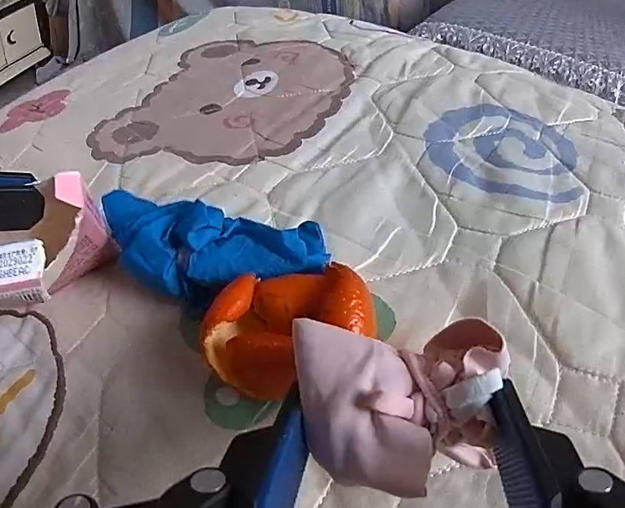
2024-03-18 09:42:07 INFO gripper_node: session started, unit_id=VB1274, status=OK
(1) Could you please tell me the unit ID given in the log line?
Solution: It is VB1274.
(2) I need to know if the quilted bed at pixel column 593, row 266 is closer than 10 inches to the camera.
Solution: Yes.
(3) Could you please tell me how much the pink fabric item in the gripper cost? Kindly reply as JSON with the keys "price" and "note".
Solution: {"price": null, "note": "I'm sorry, but the price can't be told from the photo."}
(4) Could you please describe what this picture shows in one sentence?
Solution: A gripper holds a pink fabric item with a bow-like shape above a quilted, bear-patterned bed cover, where an orange peel, a crumpled blue item and an open pink carton are lying.
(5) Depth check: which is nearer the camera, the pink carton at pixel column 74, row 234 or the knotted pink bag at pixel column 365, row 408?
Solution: The knotted pink bag.
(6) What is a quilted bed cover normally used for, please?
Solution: Covering and protecting a bed.
